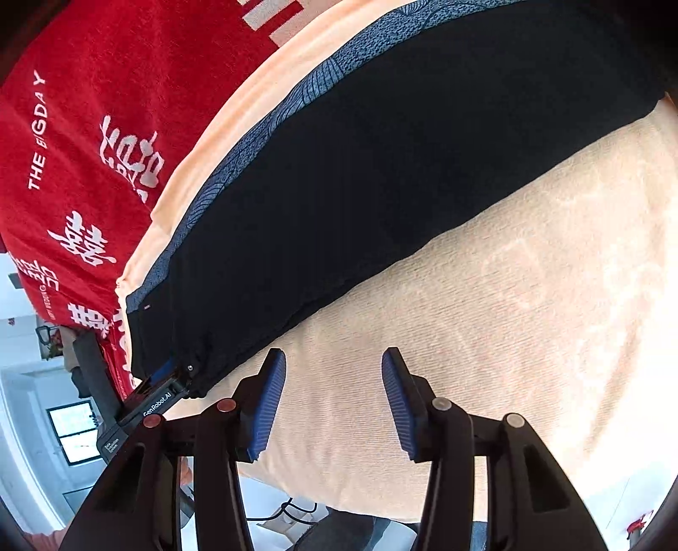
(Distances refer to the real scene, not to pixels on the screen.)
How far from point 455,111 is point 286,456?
0.876 ft

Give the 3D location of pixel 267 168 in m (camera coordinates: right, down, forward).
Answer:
(-0.050, -0.088, 0.172)

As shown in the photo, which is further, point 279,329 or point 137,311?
point 137,311

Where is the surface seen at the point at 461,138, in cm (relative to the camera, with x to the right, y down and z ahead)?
(6.1, -7.3, 10.0)

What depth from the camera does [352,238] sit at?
0.443ft

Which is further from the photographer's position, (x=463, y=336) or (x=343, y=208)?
(x=343, y=208)

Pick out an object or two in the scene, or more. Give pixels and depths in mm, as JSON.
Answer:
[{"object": "cream terry towel", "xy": [487, 339], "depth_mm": 98}]

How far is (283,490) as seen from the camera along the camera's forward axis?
202mm

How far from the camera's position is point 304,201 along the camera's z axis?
15.3cm

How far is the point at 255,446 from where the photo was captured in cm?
6.5

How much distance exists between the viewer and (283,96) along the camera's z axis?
0.619ft

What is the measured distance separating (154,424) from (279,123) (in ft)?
0.641

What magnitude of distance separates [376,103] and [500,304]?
12.6cm

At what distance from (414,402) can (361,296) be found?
6.8cm

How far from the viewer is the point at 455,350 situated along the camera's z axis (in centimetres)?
10.7

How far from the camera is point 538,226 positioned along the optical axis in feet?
0.274

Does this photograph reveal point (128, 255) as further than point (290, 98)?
Yes

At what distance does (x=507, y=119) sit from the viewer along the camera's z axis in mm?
85
